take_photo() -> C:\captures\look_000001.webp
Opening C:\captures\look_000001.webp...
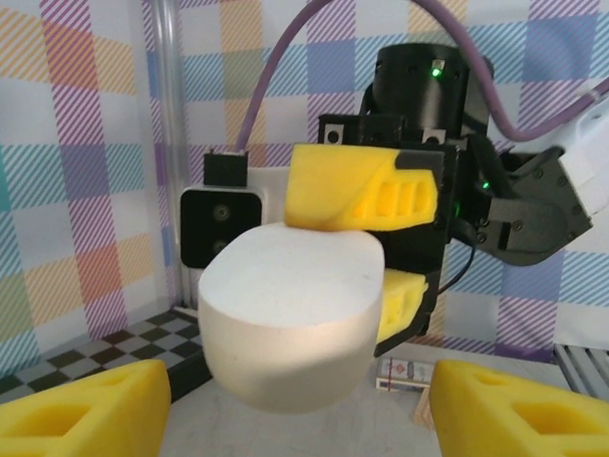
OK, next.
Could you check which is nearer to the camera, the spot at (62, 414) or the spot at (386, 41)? The spot at (62, 414)
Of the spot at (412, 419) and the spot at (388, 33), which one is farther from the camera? The spot at (388, 33)
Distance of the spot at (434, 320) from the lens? About 28.8 in
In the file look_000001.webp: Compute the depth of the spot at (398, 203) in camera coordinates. About 4.9 in
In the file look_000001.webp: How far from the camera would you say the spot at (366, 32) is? About 26.7 in
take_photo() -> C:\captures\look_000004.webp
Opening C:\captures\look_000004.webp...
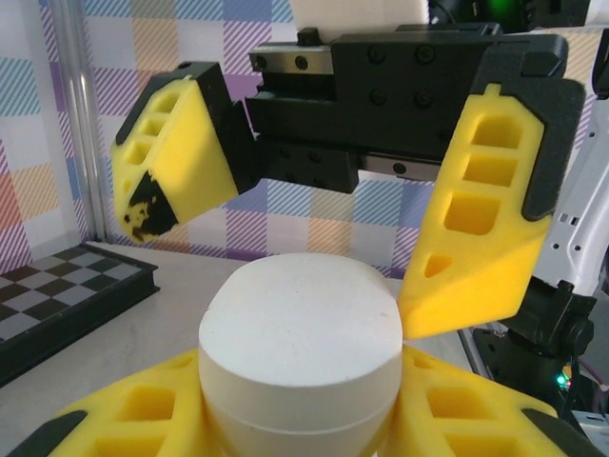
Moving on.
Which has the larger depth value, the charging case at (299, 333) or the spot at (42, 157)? The spot at (42, 157)
